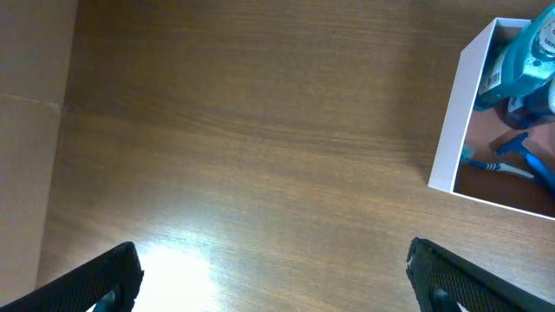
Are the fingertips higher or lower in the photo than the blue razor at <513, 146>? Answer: In the photo, the fingertips appear lower than the blue razor at <513, 146>.
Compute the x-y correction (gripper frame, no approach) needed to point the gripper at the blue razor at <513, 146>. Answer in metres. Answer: Shift 0.303 metres right and 0.074 metres down.
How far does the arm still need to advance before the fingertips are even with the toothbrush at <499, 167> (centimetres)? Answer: Approximately 24.9 centimetres.
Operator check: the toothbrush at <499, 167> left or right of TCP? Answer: I'd say right.
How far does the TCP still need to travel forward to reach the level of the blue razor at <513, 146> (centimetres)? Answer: That'd be 25.8 centimetres.
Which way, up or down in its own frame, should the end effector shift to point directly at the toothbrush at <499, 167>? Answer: You'd move down.
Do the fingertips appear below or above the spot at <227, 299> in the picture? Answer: In the picture, the fingertips are above the spot at <227, 299>.
